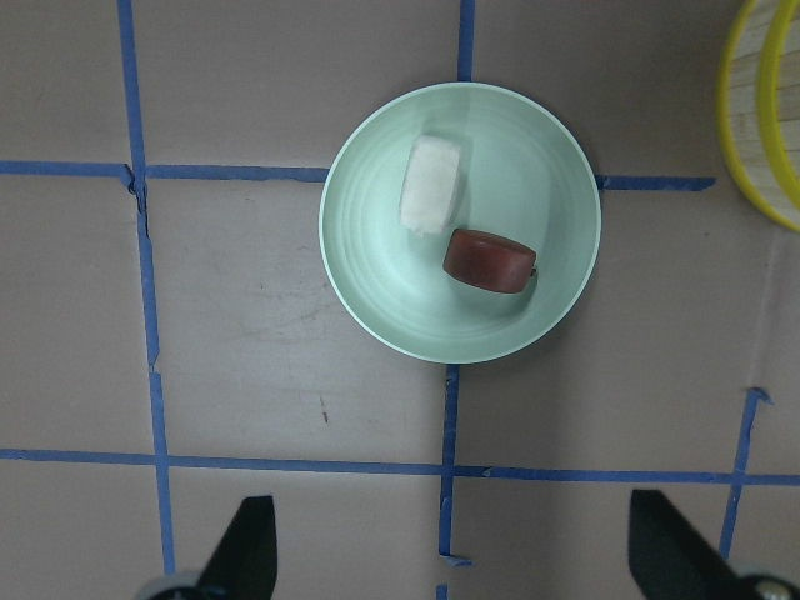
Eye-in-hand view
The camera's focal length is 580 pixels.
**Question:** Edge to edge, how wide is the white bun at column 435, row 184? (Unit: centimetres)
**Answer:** 3.9 cm.

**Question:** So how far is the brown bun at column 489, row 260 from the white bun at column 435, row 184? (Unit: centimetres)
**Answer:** 6.4 cm.

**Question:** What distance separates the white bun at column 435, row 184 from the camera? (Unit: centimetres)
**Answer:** 39.1 cm.

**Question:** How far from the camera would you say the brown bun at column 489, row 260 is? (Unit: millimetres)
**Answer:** 403 mm.

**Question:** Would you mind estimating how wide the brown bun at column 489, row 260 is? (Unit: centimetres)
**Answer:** 3.9 cm.

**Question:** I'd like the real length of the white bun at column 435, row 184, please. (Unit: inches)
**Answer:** 2.6 in.

